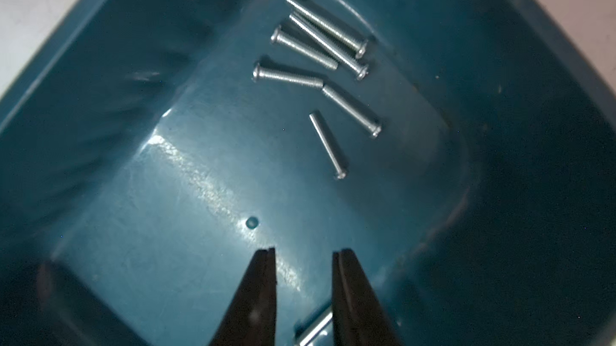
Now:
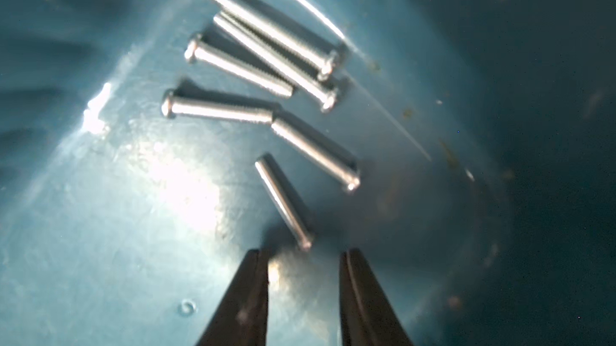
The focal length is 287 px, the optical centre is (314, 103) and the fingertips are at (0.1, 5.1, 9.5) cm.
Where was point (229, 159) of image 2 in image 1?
[292, 111]
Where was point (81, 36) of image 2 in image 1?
[207, 22]
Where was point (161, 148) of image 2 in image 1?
[247, 101]
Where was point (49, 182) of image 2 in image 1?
[170, 122]
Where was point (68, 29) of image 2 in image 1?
[200, 17]
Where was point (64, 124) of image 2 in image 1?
[185, 82]
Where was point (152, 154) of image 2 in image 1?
[240, 106]
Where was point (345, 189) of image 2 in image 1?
[370, 137]
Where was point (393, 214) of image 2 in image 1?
[403, 156]
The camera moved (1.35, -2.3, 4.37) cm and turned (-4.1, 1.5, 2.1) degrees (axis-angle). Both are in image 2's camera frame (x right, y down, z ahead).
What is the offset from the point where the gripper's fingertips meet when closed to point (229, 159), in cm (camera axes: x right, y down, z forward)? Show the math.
Match in image 1: (292, 111)
Lens distortion: small
Corrected for the turn = (292, 111) rotated by (4.1, -1.5, -2.1) degrees = (284, 91)
Parallax in y = 91 − 159 = -68 px
Pixels from centre = 91 − 103 = -12 px
Depth = (focal length × move down − pixels from centre × move ahead) ÷ parallax = (287 × (-2.3) − (-12) × 4.37) ÷ (-68) = (-660.1 − (-52.44)) ÷ (-68) = -607.66 ÷ (-68) = 8.9 cm
Right of the camera ≈ -2.6 cm
Down from the camera ≈ 1.6 cm
Offset = (right, down, depth) − fingertips = (-2.6, 1.6, 8.9) − (0.1, 5.1, 9.5) = (-2.7, -3.5, -0.6) cm
Between the fingers? no
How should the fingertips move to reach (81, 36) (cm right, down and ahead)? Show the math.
Match in image 1: (207, 22)
Lens distortion: small
Corrected for the turn = (207, 22) rotated by (4.1, -1.5, -2.1) degrees = (192, 3)
Parallax in x = 192 − 81 = 111 px
Pixels from centre = 192 − 314 = -122 px
Depth = (focal length × move right − pixels from centre × move ahead) ÷ parallax = (287 × 1.35 − (-122) × 4.37) ÷ 111 = (387.45 − (-533.14)) ÷ 111 = 920.59 ÷ 111 = 8.3 cm
Right of the camera = (x − centre x) × depth ÷ focal length = (81 − 314) × 8.3 ÷ 287 = -6.7 cm
Down from the camera = (y − centre y) × depth ÷ focal length = (36 − 103) × 8.3 ÷ 287 = -1.9 cm
Offset = (right, down, depth) − fingertips = (-6.7, -1.9, 8.3) − (0.1, 5.1, 9.5) = (-6.8, -7.0, -1.2) cm
Between the fingers? no
